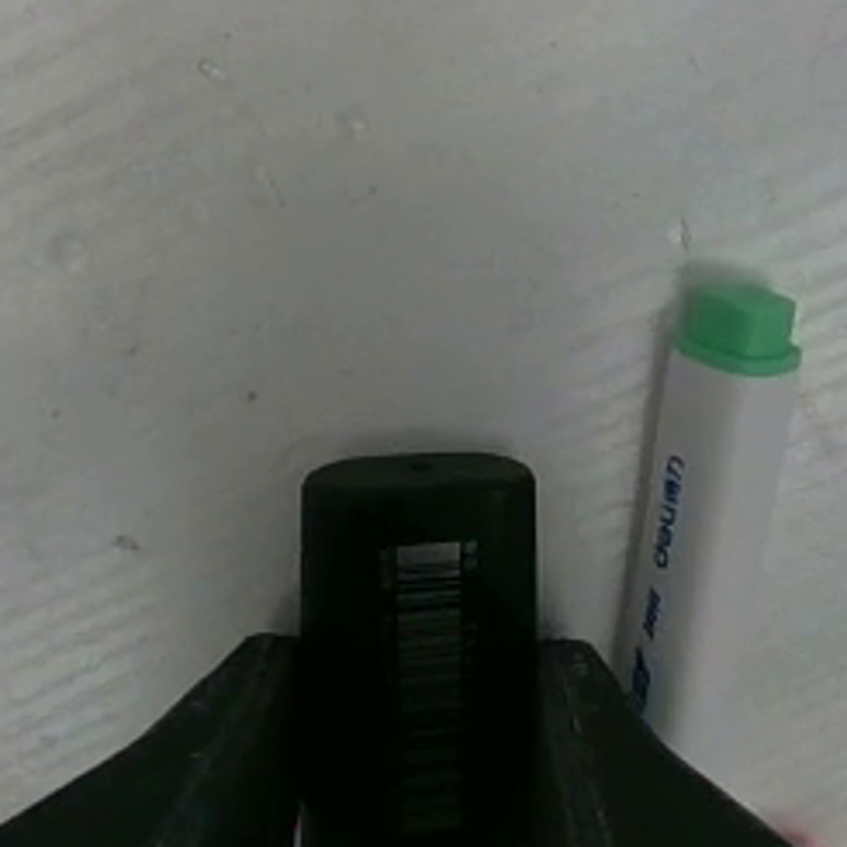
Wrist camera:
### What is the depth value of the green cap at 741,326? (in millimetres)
135 mm

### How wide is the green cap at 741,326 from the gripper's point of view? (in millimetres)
11 mm

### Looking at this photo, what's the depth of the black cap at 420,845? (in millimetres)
141 mm

